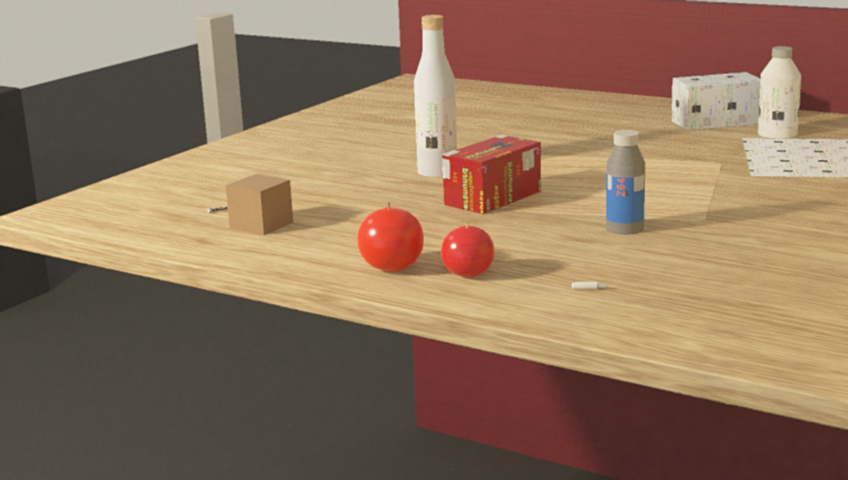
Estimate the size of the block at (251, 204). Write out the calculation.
Real size ~ 8.2 cm
Edge pixels: (228, 206), (291, 202)
Size in pixels = sqrt((291 - 228)**2 + (206 - 202)**2) = 63 px
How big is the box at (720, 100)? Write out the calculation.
Real size ~ 14.1 cm
Edge pixels: (672, 104), (759, 97)
Size in pixels = sqrt((759 - 672)**2 + (104 - 97)**2) = 87 px
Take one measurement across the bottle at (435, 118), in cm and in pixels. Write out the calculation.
Real size ~ 23.5 cm
Edge pixels: (432, 15), (438, 176)
Size in pixels = sqrt((438 - 432)**2 + (176 - 15)**2) = 161 px
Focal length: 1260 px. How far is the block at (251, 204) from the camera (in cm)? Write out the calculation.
Depth = focal length * real size / size in pixels = 1260 * 8.2 / 63 = 164.0 cm
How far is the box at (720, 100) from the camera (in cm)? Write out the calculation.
Depth = focal length * real size / size in pixels = 1260 * 14.1 / 87 = 204.2 cm
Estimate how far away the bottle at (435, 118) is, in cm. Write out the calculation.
Depth = focal length * real size / size in pixels = 1260 * 23.5 / 161 = 183.9 cm
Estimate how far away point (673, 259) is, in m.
1.499
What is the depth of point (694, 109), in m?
2.056
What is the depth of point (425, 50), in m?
1.825
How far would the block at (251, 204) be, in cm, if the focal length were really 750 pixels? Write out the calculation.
Depth = focal length * real size / size in pixels = 750 * 8.2 / 63 = 97.6 cm
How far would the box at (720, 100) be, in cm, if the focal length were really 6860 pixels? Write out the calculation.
Depth = focal length * real size / size in pixels = 6860 * 14.1 / 87 = 1111.8 cm
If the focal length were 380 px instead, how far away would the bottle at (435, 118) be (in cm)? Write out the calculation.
Depth = focal length * real size / size in pixels = 380 * 23.5 / 161 = 55.5 cm
